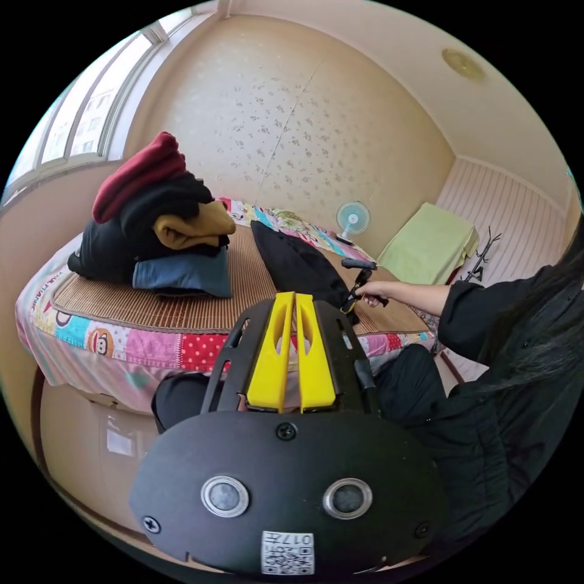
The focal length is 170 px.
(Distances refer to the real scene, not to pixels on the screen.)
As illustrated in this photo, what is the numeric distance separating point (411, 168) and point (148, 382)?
11.571ft

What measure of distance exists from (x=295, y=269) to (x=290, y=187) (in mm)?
1486

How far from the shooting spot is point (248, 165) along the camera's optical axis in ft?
4.987

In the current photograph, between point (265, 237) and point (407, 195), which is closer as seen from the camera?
point (265, 237)

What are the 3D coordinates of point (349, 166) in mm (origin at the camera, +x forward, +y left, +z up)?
(1757, -714, 1684)

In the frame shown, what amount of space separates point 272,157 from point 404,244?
2.442 m

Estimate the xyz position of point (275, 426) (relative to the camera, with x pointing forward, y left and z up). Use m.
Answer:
(0.048, 0.006, -0.043)

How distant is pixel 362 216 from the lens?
185.3 centimetres

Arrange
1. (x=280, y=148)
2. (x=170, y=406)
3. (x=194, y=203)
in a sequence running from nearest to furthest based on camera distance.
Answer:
(x=170, y=406), (x=194, y=203), (x=280, y=148)

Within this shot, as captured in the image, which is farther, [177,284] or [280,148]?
[280,148]

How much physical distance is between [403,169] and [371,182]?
668 millimetres

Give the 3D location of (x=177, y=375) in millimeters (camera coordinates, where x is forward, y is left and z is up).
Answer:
(338, 282, -187)

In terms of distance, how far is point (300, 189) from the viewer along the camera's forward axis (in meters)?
1.838

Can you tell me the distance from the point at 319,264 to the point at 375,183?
1.948 m

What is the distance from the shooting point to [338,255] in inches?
58.48

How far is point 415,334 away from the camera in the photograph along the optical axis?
89.9 centimetres

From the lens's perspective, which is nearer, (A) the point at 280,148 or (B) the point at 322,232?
(A) the point at 280,148

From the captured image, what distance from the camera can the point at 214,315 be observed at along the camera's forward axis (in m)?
0.456

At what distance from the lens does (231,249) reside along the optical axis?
808 mm

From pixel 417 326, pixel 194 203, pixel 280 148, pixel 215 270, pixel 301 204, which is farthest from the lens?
pixel 301 204

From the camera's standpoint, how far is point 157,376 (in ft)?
1.046

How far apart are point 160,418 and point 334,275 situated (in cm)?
102.1

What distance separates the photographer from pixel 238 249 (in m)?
0.836
